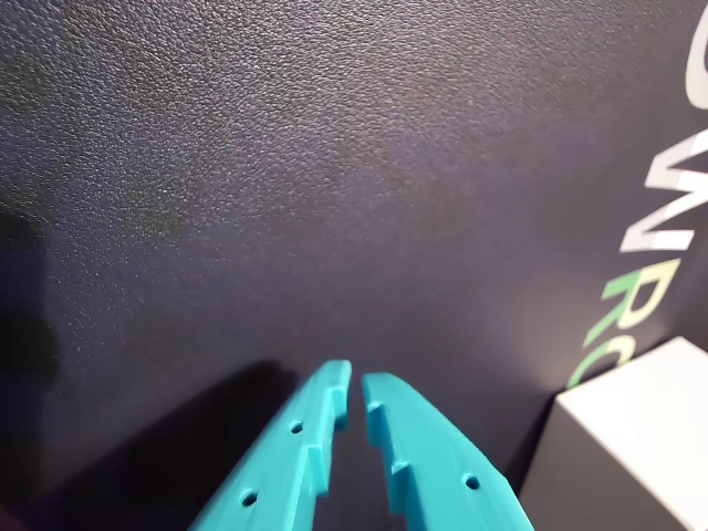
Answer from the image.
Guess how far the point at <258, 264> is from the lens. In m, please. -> 0.124
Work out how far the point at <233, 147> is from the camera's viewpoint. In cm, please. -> 10.6
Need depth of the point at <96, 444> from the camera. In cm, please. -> 12.9
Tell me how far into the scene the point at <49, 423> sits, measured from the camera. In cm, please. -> 11.9
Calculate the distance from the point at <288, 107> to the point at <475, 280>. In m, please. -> 0.106
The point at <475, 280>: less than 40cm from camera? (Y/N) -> Y
